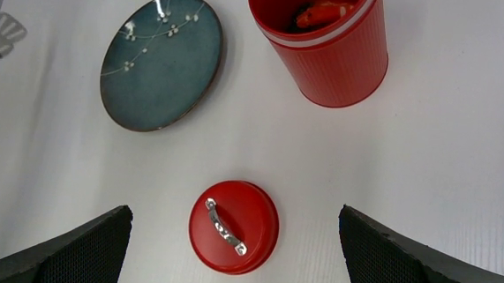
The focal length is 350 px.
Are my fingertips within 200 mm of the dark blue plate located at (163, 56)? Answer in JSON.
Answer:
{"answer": false}
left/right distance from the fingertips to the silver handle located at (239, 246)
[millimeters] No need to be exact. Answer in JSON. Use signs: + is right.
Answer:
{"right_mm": 3}
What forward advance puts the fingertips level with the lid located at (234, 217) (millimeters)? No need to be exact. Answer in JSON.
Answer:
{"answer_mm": 124}
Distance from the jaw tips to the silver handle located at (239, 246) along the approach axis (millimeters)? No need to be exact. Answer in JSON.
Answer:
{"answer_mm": 93}
